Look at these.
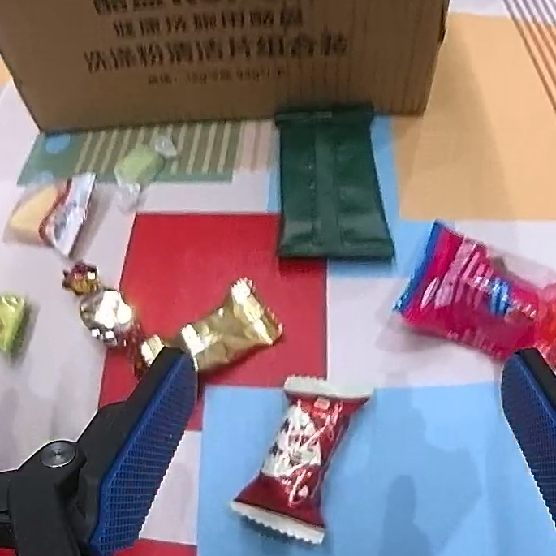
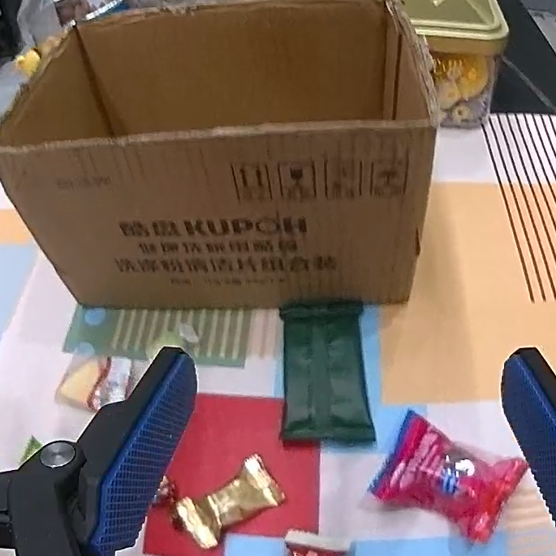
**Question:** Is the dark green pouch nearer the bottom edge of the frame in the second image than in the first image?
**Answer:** Yes.

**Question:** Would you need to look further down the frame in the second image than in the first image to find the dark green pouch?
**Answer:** Yes.

